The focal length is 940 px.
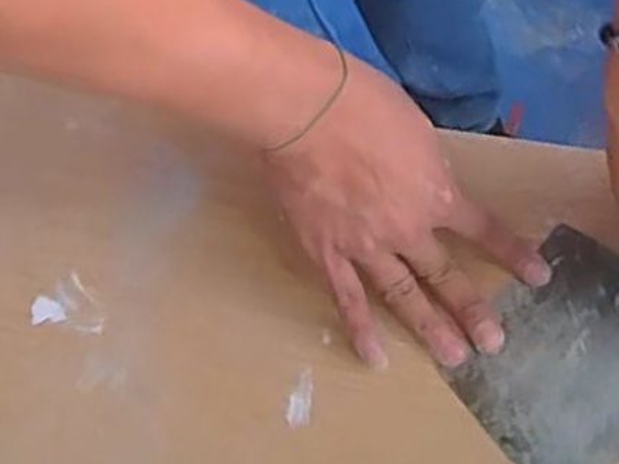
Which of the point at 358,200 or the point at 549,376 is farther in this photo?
the point at 549,376

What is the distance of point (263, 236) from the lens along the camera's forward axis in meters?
0.541

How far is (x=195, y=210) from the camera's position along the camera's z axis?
21.59 inches

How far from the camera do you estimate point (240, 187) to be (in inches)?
21.67

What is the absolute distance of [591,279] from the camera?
0.526 meters

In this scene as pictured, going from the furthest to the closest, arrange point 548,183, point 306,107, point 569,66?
point 569,66, point 548,183, point 306,107

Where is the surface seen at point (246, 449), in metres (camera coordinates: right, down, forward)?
(-0.033, 0.113, 0.501)

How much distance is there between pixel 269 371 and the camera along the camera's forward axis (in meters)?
0.515

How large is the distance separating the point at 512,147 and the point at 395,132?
0.126 metres

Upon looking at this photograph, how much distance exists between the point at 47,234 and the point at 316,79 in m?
0.208

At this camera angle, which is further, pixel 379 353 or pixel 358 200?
pixel 379 353

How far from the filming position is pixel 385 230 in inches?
18.31

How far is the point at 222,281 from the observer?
20.99 inches

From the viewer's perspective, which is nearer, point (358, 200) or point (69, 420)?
point (358, 200)

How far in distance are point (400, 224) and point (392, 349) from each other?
0.273 ft

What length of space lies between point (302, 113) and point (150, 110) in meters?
0.172

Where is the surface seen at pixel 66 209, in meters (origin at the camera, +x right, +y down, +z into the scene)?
(-0.142, -0.013, 0.546)

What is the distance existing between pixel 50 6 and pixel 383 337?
0.274 metres

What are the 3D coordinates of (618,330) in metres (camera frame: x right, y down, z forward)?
(0.166, 0.052, 0.518)

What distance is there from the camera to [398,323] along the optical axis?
518mm

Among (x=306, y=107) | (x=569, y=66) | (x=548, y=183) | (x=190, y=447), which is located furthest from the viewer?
(x=569, y=66)

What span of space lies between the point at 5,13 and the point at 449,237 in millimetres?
288

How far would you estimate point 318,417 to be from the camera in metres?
0.508
